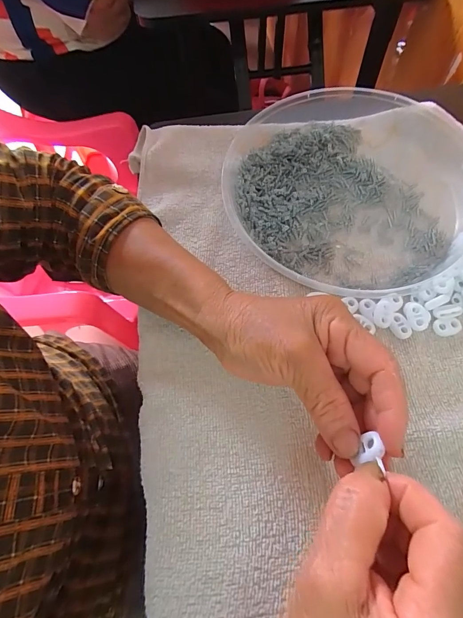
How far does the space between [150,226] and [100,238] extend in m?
0.038

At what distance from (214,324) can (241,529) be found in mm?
133

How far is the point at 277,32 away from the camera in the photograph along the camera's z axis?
4.793 feet

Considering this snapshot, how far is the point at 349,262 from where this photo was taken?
0.302 metres

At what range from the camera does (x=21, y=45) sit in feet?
2.188

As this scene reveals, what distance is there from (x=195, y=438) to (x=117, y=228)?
0.540ft

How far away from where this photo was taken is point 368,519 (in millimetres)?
148

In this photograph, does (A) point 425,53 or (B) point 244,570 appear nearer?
(B) point 244,570

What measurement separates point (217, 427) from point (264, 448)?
0.037 m

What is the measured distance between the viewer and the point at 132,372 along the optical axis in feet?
1.535

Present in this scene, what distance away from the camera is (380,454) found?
0.175m

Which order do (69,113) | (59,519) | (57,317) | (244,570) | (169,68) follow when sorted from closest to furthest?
(244,570)
(59,519)
(57,317)
(169,68)
(69,113)

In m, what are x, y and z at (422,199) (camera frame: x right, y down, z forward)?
(0.189, -0.109, 0.317)

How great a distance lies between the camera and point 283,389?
0.264 metres

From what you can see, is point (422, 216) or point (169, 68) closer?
point (422, 216)

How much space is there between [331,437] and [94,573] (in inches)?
10.61

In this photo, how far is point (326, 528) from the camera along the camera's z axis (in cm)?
15.2

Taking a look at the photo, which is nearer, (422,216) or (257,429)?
(257,429)

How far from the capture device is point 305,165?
13.23 inches

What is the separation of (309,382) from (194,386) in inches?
4.36

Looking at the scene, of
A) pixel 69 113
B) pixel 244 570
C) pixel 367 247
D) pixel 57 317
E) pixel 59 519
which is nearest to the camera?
pixel 244 570

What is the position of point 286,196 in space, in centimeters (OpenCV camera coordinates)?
(5.4, -11.1, 32.2)

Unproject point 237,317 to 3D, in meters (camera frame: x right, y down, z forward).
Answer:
(0.004, 0.004, 0.210)
